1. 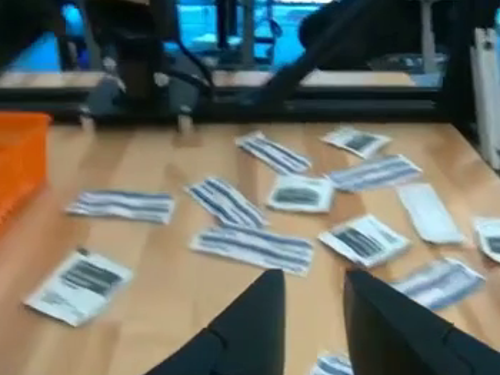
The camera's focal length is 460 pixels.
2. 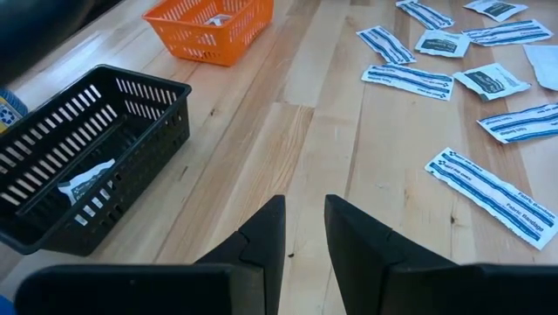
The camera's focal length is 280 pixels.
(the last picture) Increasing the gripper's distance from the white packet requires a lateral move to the left.
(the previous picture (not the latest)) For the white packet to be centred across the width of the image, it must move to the right.
